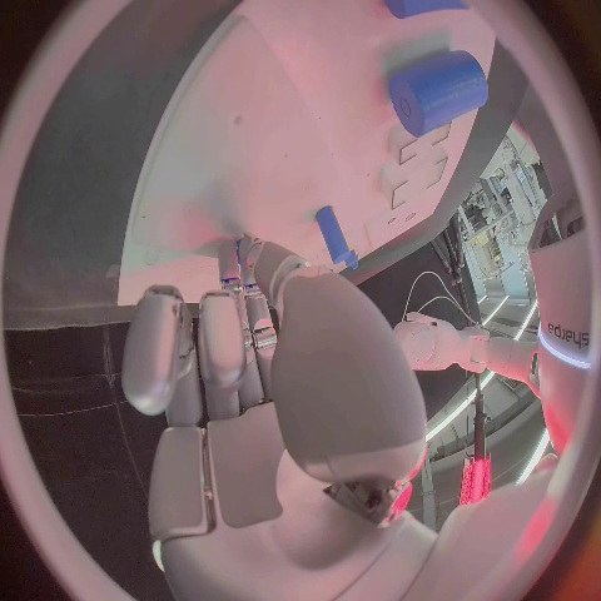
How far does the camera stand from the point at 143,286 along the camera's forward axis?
0.425ft

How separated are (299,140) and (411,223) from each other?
0.978ft

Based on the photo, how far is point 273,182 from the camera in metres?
0.108

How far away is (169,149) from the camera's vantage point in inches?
2.29

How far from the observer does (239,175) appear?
0.305ft

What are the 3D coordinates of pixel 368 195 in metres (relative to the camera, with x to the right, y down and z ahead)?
(0.080, -0.090, 0.158)

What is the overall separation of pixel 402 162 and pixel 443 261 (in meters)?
0.723

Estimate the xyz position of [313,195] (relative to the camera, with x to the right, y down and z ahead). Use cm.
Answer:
(1.7, -7.2, 13.5)

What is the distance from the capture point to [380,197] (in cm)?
16.5

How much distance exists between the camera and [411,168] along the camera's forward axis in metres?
0.112

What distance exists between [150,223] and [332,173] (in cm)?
13.7

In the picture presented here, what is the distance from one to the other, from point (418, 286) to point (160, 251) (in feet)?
2.671

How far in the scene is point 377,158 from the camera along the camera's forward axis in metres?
0.114

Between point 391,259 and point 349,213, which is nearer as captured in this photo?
point 349,213

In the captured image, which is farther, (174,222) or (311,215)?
(311,215)

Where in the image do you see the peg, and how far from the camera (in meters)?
[333, 233], 0.131 meters

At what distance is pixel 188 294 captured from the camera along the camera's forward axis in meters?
0.187

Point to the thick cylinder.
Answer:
(436, 92)
